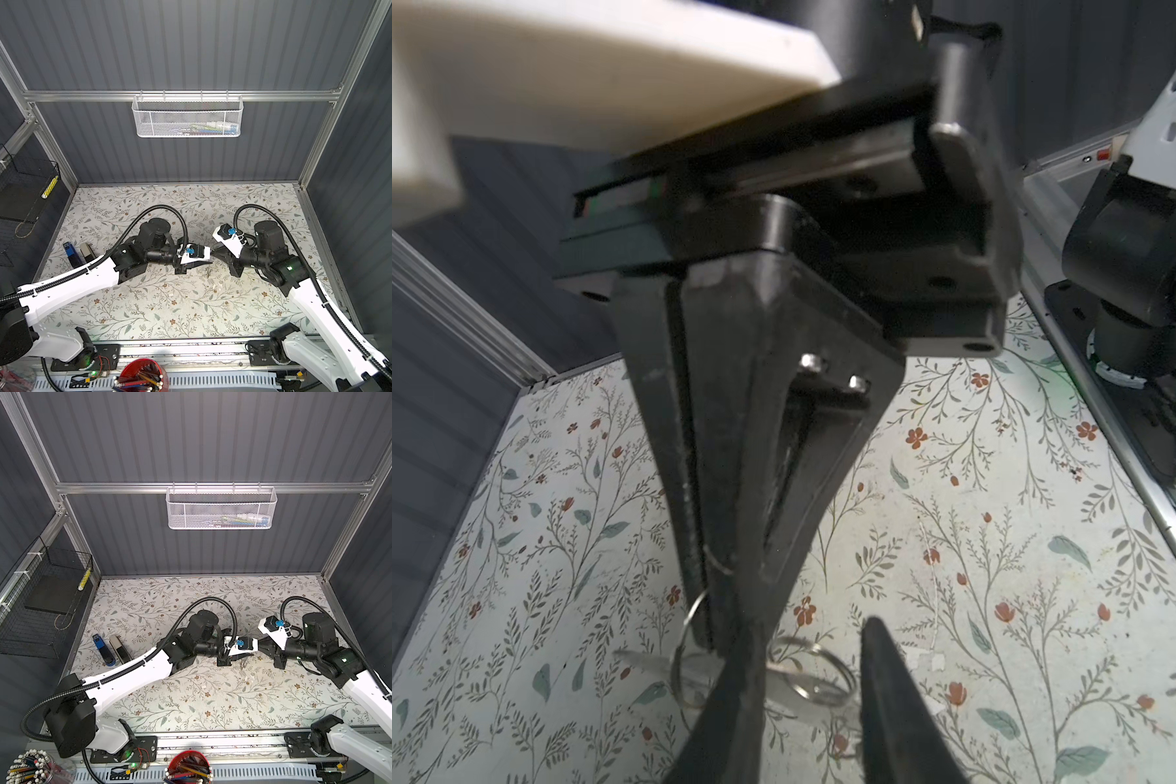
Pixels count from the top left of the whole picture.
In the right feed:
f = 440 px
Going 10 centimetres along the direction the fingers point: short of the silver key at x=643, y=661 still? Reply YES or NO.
YES
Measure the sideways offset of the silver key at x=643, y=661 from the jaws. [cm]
13.4 centimetres to the left
